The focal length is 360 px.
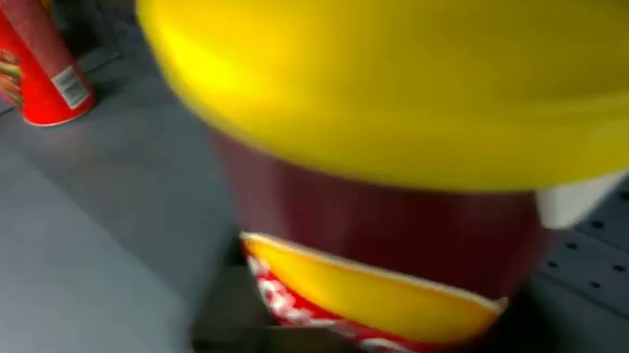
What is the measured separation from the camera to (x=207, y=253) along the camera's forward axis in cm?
26.0

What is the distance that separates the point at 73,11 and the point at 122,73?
0.286ft

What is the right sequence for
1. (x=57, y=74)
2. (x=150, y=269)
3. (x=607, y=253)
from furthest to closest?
(x=57, y=74) > (x=150, y=269) > (x=607, y=253)

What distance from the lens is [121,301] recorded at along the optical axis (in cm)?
23.6

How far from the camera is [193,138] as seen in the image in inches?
13.50

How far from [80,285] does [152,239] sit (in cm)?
5.1

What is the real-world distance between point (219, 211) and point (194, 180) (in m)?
0.04

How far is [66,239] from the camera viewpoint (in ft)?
0.88

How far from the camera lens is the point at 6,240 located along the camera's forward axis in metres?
0.27

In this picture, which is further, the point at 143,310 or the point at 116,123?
the point at 116,123

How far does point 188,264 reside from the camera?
0.25 m

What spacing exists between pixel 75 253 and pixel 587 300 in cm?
34.3

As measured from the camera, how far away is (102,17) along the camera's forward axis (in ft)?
1.29

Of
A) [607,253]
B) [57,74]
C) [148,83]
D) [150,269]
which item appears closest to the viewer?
[607,253]

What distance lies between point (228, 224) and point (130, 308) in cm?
8.2

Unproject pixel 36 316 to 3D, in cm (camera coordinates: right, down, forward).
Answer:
(-17.0, 8.6, 22.9)

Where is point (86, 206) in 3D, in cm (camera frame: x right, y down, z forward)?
(-17.7, 2.3, 28.8)

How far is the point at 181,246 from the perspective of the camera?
0.26 meters

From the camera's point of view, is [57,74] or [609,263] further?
[57,74]

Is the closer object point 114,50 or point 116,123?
point 116,123

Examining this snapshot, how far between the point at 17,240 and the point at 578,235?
0.37m

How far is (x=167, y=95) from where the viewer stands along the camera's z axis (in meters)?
0.39

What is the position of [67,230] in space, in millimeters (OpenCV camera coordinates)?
(-181, 40, 273)
